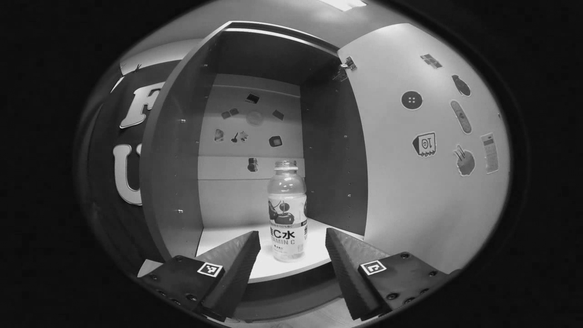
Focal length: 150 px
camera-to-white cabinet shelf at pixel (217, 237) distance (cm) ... 30.4
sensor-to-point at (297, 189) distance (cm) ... 22.6
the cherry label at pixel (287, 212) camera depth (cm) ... 21.2
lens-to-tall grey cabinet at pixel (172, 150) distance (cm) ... 16.1
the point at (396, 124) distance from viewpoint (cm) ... 20.4
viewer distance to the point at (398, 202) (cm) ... 20.0
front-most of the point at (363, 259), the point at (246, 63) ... point at (363, 259)
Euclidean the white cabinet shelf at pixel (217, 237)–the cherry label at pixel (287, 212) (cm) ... 24.4
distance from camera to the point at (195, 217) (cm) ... 27.5
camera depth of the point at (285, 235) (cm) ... 21.0
